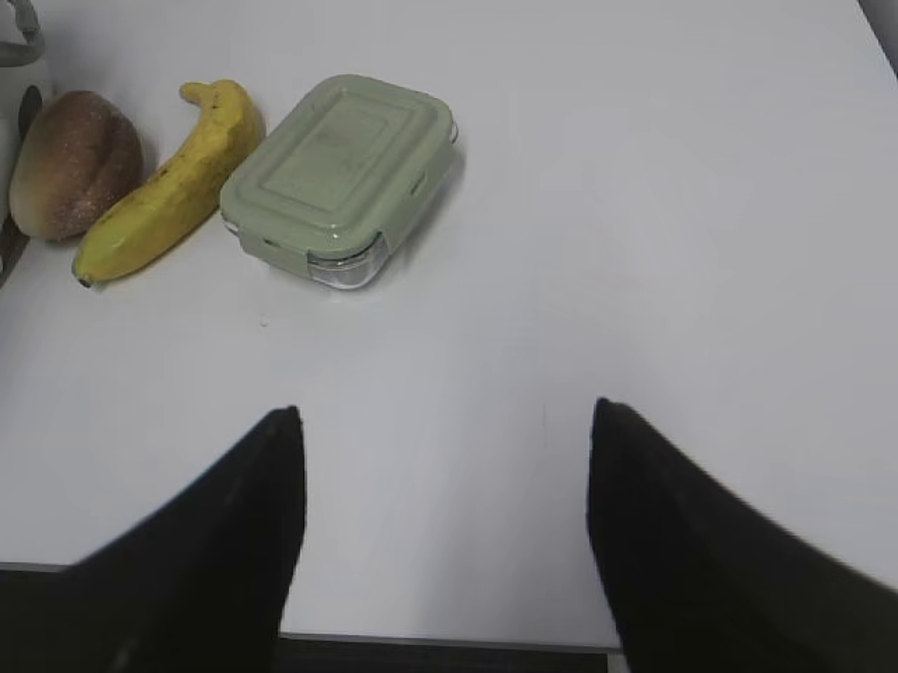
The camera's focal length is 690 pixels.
Tell me how wide the lunch box at (344, 175) is. In inches, please. Reply in plain English.
About 5.6 inches across.
